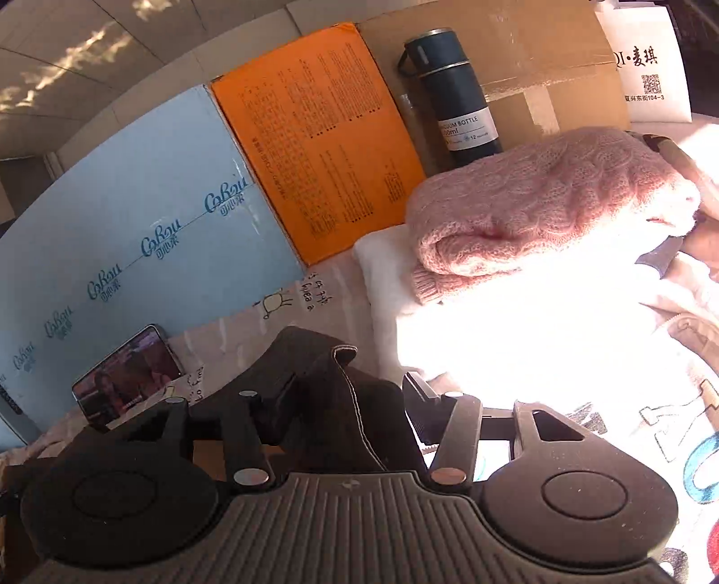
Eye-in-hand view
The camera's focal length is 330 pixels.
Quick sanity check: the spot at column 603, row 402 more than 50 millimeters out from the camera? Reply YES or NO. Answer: YES
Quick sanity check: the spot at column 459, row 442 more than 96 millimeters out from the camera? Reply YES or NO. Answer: NO
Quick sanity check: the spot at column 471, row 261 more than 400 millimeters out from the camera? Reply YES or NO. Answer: NO
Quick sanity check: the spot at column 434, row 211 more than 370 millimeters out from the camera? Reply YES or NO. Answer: NO
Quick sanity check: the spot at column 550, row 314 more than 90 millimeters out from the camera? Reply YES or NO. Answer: YES
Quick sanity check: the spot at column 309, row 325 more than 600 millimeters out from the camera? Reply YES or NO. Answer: NO
